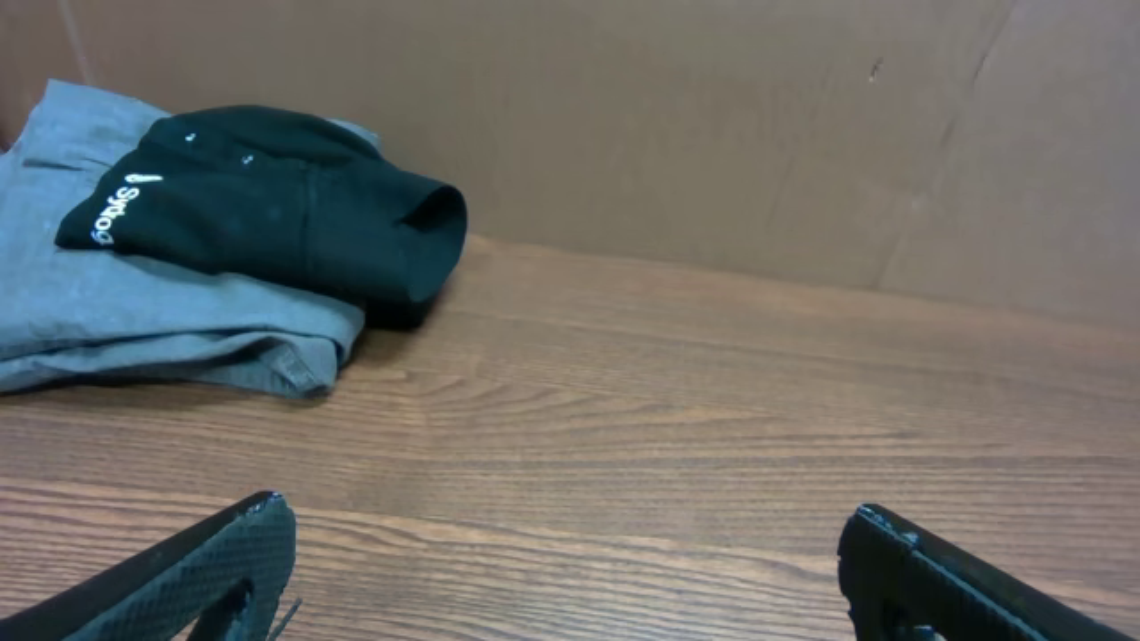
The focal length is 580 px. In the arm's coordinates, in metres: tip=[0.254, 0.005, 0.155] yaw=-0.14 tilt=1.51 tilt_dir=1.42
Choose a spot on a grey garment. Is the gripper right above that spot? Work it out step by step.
Grey garment: at (123, 330)
Going straight down, the gripper lands: below the picture
Error right in the picture ≈ -0.228 m
Error up in the picture ≈ 0.202 m
Picture right, in the arm's axes = (cos(yaw), sin(yaw)) = (cos(-0.14), sin(-0.14)) = (0.990, -0.140)
Picture up, in the arm's axes = (-sin(yaw), cos(yaw)) = (0.140, 0.990)
Move = error right × picture right + error up × picture up = -0.228 × (0.990, -0.140) + 0.202 × (0.140, 0.990) = (-0.197, 0.232) m
New position = tip + move = (0.254, 0.005) + (-0.197, 0.232) = (0.057, 0.237) m
Distance to move = √((-0.197)² + 0.232²) = 0.304 m
Lined up (within 0.02 m)? 0.304 ≥ 0.02, so no
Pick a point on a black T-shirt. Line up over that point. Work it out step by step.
Black T-shirt: at (285, 212)
Going straight down, the gripper lands: below the picture
Error right in the picture ≈ -0.178 m
Error up in the picture ≈ 0.296 m
Picture right, in the arm's axes = (cos(yaw), sin(yaw)) = (cos(-0.14), sin(-0.14)) = (0.990, -0.140)
Picture up, in the arm's axes = (-sin(yaw), cos(yaw)) = (0.140, 0.990)
Move = error right × picture right + error up × picture up = -0.178 × (0.990, -0.140) + 0.296 × (0.140, 0.990) = (-0.135, 0.318) m
New position = tip + move = (0.254, 0.005) + (-0.135, 0.318) = (0.119, 0.323) m
Distance to move = √((-0.135)² + 0.318²) = 0.345 m
Lined up before moving (within 0.02 m)? 0.345 ≥ 0.02, so no
